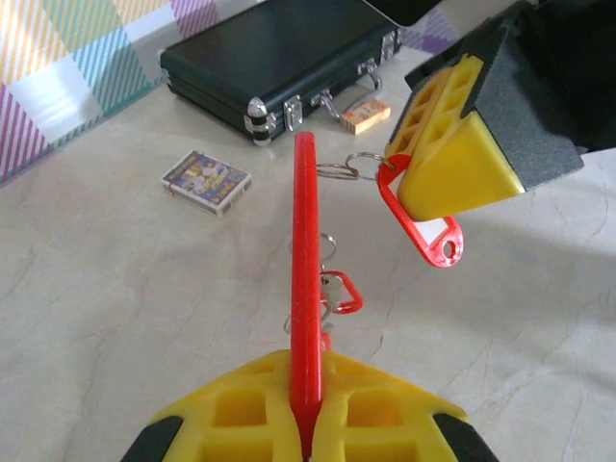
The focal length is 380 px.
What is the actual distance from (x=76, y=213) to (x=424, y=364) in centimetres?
39.5

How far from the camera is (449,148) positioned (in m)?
0.13

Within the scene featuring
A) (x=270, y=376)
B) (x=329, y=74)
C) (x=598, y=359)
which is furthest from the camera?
(x=329, y=74)

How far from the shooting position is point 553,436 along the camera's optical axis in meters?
0.26

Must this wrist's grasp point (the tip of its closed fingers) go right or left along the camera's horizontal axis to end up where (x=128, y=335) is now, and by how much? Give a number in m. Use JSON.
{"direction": "left", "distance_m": 0.154}

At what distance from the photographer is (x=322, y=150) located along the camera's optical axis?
1.511 feet

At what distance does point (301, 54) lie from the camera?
18.65 inches

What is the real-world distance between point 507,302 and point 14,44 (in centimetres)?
59.8

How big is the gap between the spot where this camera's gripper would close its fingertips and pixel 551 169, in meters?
0.11

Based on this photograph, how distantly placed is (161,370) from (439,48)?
0.65 metres

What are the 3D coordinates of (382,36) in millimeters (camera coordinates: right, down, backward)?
(110, -269, -514)

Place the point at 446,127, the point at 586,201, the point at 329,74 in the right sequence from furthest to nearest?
the point at 329,74 > the point at 586,201 > the point at 446,127

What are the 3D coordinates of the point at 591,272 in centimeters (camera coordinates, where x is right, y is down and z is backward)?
(26.2, 3.7, -33.9)

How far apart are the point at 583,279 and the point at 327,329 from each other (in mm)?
235

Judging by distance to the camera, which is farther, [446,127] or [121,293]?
[121,293]

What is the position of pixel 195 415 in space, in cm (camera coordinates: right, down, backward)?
(-1.8, 3.1, -6.4)

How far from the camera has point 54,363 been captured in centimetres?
31.9

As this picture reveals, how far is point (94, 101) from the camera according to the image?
1.778 feet

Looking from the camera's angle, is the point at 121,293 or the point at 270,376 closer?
the point at 270,376

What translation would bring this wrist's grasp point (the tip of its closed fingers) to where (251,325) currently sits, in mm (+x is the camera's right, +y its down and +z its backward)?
(-45, 46, -236)

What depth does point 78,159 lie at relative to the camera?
0.48 metres

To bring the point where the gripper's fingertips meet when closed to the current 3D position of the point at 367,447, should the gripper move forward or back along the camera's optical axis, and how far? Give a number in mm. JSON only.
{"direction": "back", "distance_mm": 34}

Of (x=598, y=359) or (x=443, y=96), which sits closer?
(x=443, y=96)

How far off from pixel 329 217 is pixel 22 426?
315mm

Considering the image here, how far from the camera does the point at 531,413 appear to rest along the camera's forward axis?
0.898ft

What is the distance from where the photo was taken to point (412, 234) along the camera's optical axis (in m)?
0.14

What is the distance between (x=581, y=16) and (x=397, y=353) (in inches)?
9.75
